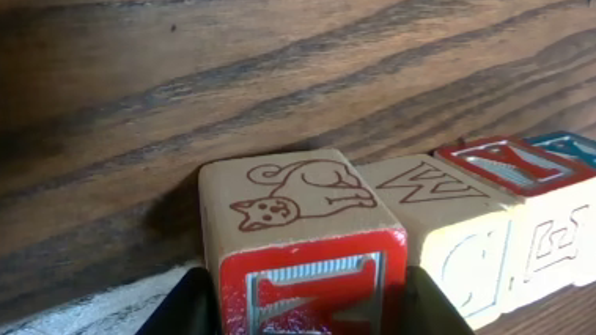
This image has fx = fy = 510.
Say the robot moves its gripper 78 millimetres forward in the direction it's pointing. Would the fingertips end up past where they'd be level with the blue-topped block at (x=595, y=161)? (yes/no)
yes
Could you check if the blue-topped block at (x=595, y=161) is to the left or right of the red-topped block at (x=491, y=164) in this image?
right
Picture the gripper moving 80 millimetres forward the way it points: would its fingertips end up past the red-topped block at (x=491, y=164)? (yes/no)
yes
